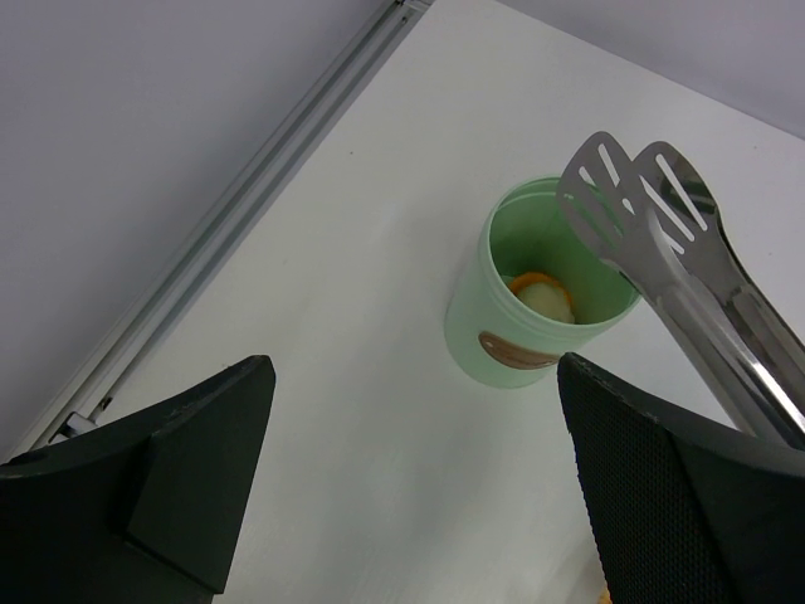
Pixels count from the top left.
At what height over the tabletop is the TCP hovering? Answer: 26.2 cm.
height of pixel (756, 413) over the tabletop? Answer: 23.8 cm.
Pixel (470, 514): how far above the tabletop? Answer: 0.0 cm.
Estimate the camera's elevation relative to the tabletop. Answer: 40.6 cm.
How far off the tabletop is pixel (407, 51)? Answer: 0.0 cm.
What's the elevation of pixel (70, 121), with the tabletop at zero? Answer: 14.1 cm.
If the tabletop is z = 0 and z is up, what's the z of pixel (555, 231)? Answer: 9.6 cm.
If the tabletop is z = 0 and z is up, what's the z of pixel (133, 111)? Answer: 11.3 cm.
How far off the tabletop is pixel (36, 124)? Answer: 15.5 cm.
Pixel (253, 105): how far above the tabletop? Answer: 2.4 cm.
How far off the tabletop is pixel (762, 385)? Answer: 24.3 cm.
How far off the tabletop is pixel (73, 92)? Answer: 15.4 cm.
